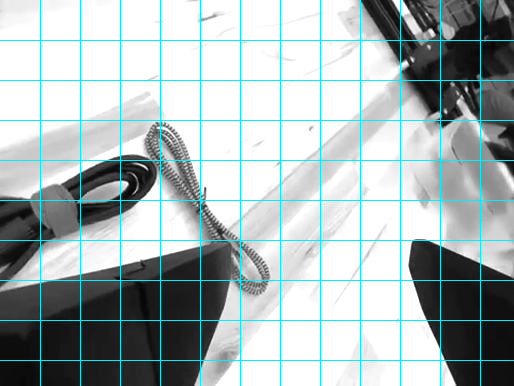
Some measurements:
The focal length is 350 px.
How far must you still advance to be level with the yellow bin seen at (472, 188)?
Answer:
36.1 centimeters
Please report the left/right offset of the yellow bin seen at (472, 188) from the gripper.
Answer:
Right 24.8 centimeters
